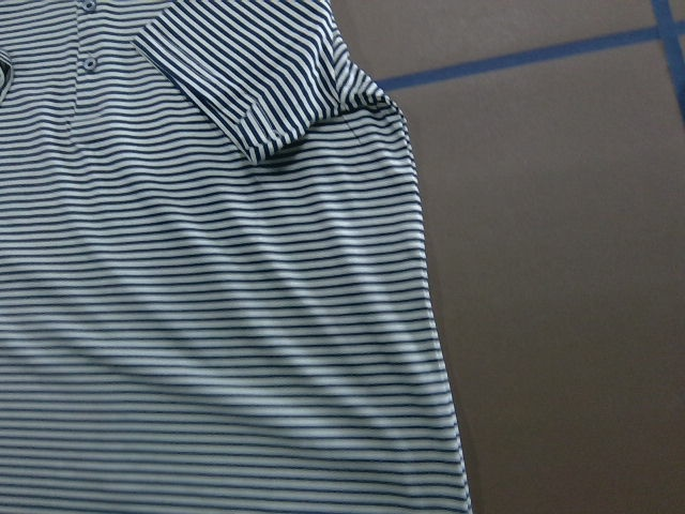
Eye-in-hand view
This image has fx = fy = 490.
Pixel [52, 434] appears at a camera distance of 33.3 cm.
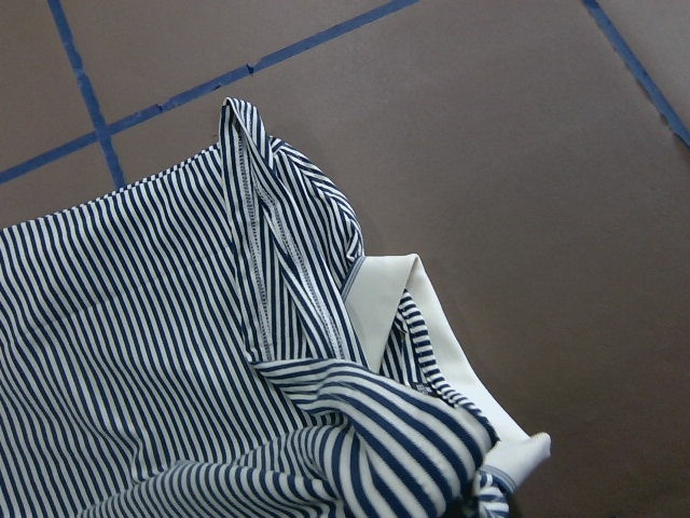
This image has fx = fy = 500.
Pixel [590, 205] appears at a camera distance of 35.5 cm.
